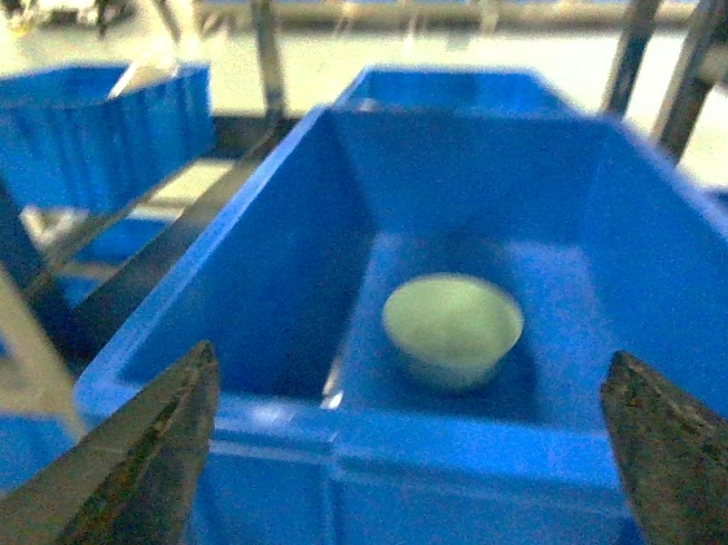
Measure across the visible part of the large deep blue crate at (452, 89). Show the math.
True span ≈ 32.9 cm
Endpoints: (349, 87), (555, 92)
Span in the image = √((555 − 349)² + (92 − 87)²) = 206 px
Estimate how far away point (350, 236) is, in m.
0.68
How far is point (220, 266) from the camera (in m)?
0.33
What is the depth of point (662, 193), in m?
0.43
